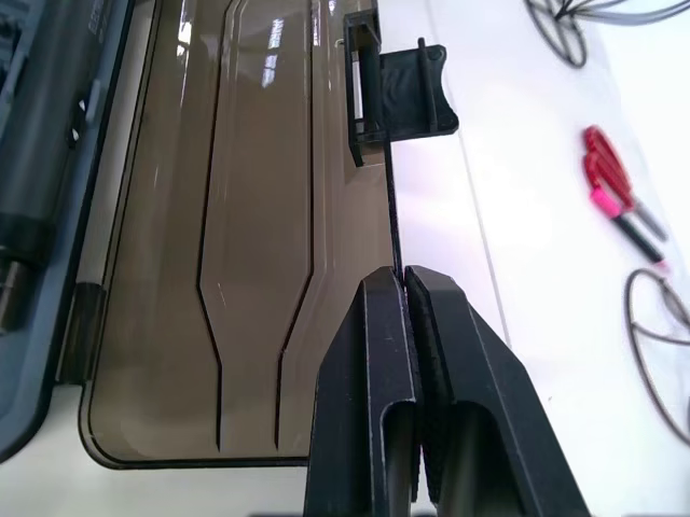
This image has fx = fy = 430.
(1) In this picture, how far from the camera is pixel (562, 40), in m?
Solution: 0.504 metres.
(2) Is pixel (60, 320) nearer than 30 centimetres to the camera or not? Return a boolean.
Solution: true
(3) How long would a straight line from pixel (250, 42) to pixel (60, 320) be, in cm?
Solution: I get 12.2 centimetres.
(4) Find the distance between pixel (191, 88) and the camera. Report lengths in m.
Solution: 0.161 metres from the camera.
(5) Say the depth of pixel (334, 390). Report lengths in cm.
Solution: Approximately 6.3 centimetres.
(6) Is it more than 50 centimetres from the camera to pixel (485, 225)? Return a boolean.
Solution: false
